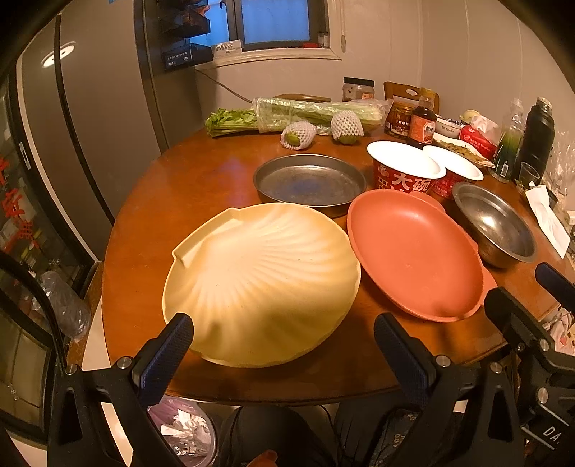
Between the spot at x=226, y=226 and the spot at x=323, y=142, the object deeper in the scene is the spot at x=323, y=142.
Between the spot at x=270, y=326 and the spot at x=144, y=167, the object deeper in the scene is the spot at x=144, y=167.
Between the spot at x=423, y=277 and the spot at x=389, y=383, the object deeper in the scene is the spot at x=423, y=277.
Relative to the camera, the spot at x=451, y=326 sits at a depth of 5.4 inches.
